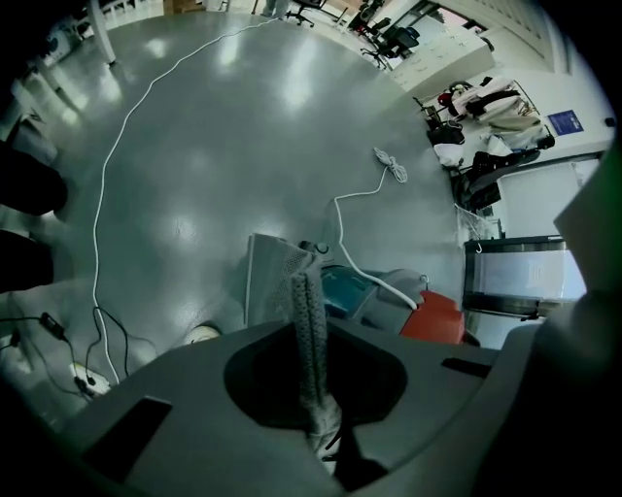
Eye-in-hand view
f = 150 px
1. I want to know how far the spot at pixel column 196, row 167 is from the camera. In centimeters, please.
36.1
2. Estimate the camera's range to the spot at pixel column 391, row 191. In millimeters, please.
735
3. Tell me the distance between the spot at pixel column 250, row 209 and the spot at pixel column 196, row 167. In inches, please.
8.8
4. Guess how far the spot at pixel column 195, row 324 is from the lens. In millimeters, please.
345
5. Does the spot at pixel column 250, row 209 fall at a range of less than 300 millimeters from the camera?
no
